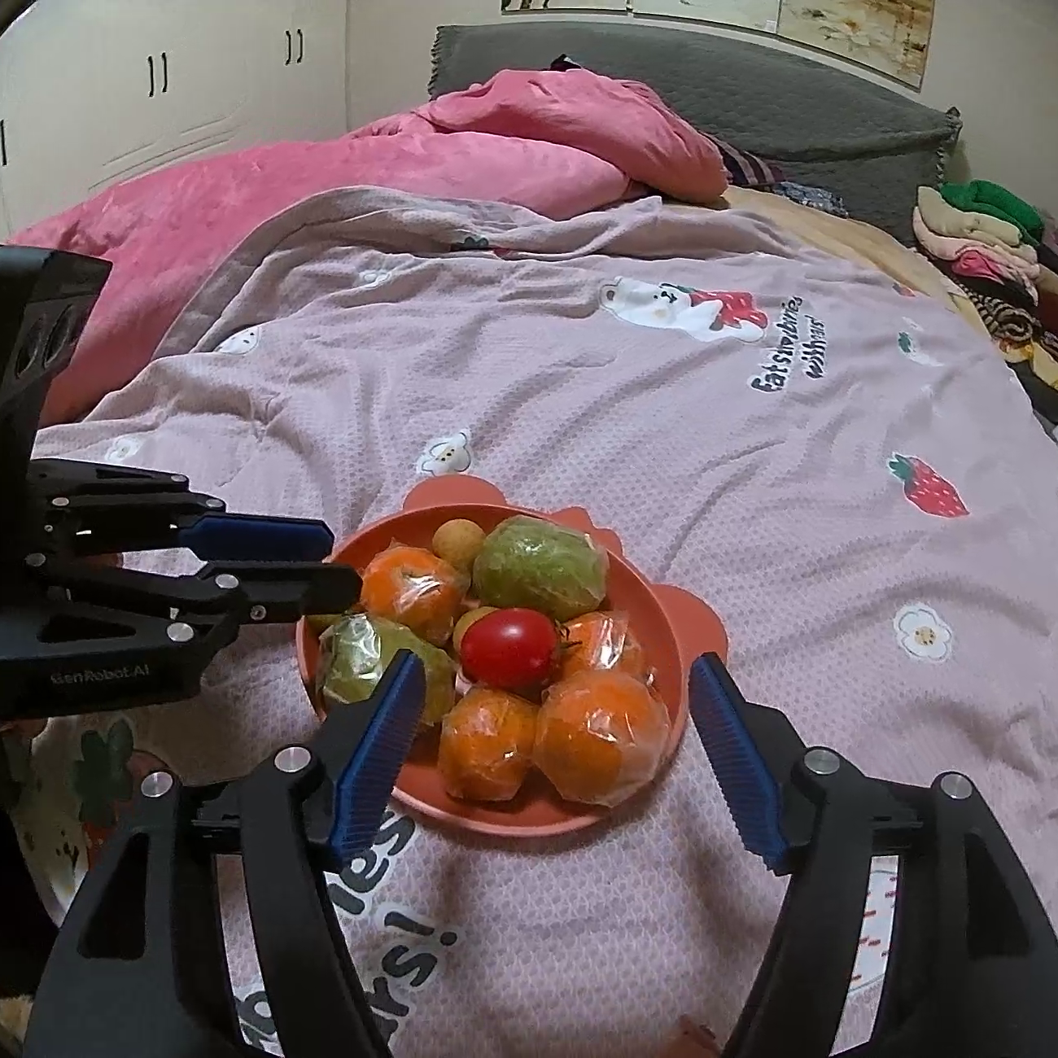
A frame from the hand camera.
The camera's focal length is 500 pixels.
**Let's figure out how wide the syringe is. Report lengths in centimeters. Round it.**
can't see any syringe

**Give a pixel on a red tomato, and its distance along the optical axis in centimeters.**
(x=509, y=648), 16 cm

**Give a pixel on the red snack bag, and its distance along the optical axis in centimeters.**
not visible

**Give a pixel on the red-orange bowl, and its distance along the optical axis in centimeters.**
(x=672, y=644), 19 cm

